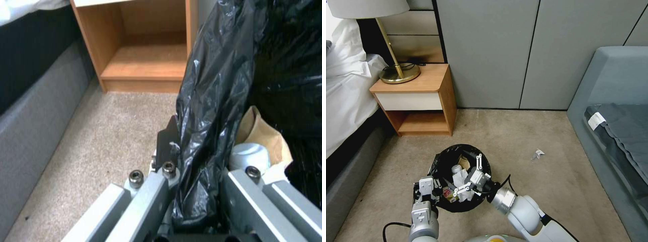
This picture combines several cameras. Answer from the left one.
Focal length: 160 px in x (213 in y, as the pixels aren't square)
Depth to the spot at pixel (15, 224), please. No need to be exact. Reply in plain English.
Somewhere near 45 centimeters.
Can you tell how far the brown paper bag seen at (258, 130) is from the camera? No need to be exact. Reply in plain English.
24 centimeters from the camera.
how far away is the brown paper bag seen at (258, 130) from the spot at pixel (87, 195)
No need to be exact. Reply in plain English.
About 44 centimeters apart.
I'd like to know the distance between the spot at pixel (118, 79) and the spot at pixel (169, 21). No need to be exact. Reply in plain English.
It comes to 35 centimeters.
